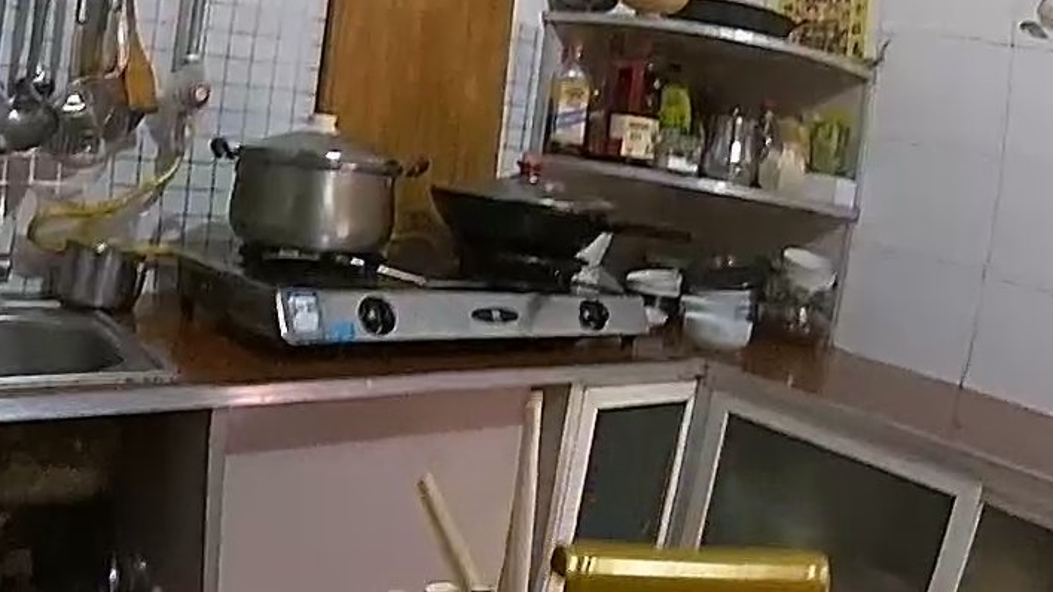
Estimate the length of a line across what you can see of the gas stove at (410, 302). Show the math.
Physical size ≈ 76.6 cm
Edge pixels: (177, 281), (645, 324)
Size in the image = √((645 − 177)² + (324 − 281)²) = 470 px
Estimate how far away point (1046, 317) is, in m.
1.546
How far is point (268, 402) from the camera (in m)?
1.049
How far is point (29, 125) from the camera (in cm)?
121.8
